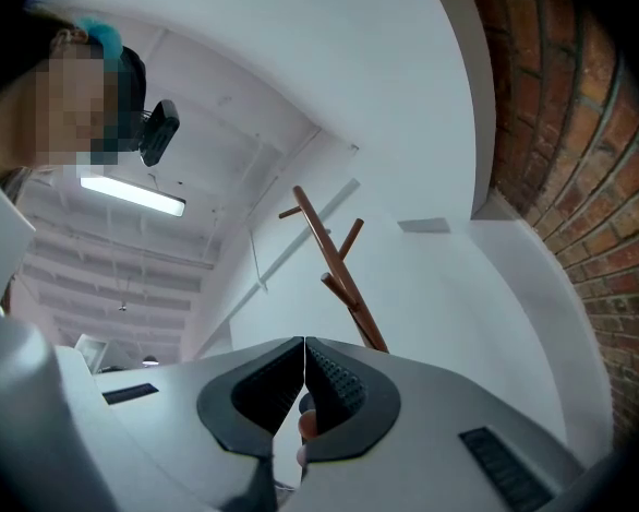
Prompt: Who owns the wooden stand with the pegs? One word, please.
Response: Unknown

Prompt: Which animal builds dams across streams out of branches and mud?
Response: the beaver

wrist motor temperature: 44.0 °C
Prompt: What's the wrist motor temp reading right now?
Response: The wrist motor temperature reads 44.0 °C.

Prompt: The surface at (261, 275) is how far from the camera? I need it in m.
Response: 1.5

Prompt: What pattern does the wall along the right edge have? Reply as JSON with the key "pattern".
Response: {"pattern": "brick"}

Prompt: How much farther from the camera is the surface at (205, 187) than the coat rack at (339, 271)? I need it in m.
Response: 1.4

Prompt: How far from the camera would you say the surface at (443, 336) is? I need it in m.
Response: 0.6

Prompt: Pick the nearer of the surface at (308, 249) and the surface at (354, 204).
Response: surface at (354, 204)

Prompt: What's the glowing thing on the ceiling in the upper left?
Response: a fluorescent-style light fixture

